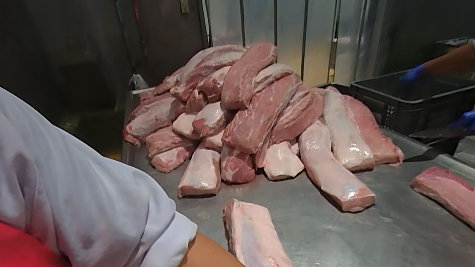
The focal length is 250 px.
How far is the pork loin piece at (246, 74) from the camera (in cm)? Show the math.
Opposite edges: (265, 42), (225, 109)
Real span ≈ 32.2 cm
Span in the image = √((265 − 225)² + (109 − 42)²) = 78 px
Distance from the camera = focal length × real span / span in the image = 250 × 32.2 / 78 = 103.2 cm
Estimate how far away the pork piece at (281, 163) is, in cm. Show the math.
Opposite edges: (263, 167), (304, 167)
Real span ≈ 15.9 cm
Span in the image = 304 − 263 = 41 px
Distance from the camera = focal length × real span / span in the image = 250 × 15.9 / 41 = 97.0 cm
